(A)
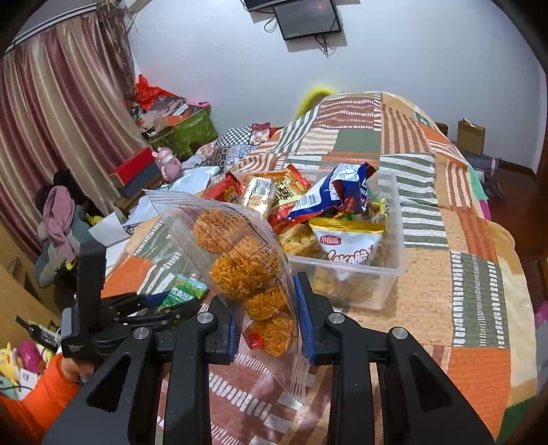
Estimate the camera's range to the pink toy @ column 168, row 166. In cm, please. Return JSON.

{"answer_cm": 103.5}

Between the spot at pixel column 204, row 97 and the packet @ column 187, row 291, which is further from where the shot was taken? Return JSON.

{"answer": "spot at pixel column 204, row 97"}

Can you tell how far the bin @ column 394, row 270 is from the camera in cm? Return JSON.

{"answer_cm": 13.8}

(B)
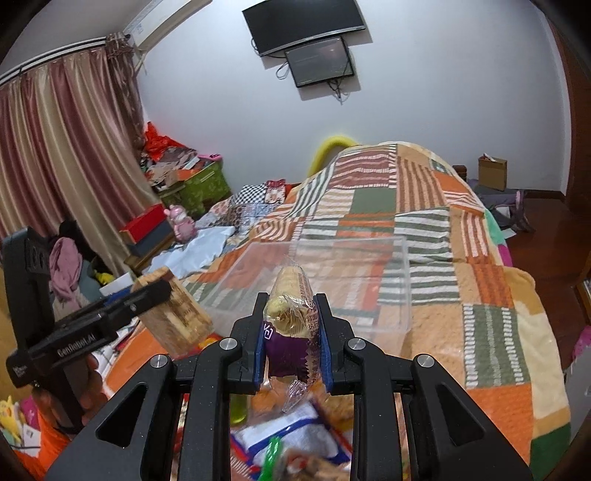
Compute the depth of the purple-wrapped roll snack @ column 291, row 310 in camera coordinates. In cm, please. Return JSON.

{"answer_cm": 9.2}

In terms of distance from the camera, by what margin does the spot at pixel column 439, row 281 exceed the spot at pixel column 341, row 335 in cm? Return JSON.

{"answer_cm": 19.8}

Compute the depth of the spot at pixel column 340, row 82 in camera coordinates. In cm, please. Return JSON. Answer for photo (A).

{"answer_cm": 116.2}

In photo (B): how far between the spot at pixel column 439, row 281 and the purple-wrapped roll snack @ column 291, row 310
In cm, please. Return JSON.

{"answer_cm": 29.6}

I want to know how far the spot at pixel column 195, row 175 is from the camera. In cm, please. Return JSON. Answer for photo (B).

{"answer_cm": 157.8}

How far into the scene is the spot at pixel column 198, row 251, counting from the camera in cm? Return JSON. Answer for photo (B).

{"answer_cm": 90.9}

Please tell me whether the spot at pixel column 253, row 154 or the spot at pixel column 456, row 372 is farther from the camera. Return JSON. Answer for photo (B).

{"answer": "spot at pixel column 253, row 154"}

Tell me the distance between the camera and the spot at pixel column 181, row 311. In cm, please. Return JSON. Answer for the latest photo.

{"answer_cm": 16.9}

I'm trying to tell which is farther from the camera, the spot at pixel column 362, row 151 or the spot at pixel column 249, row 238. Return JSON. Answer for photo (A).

{"answer": "spot at pixel column 362, row 151"}

